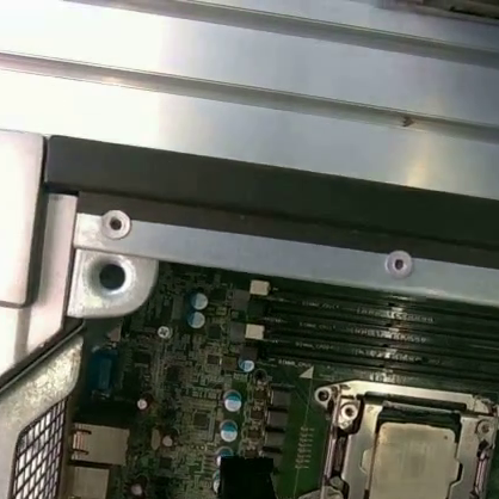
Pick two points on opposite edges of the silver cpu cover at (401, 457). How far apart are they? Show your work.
Real size ~ 8.2 cm
Opposite edges: (327, 448), (488, 468)
Size in pixels = sqrt((488 - 327)**2 + (468 - 448)**2) = 162 px
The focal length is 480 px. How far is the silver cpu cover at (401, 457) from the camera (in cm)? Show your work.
Distance = focal length * real size / size in pixels = 480 * 8.2 / 162 = 24.3 cm
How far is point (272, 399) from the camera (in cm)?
22.8
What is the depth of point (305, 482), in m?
0.238
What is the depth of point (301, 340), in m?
0.232
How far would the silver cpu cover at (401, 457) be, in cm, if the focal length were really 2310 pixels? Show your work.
Distance = focal length * real size / size in pixels = 2310 * 8.2 / 162 = 116.9 cm
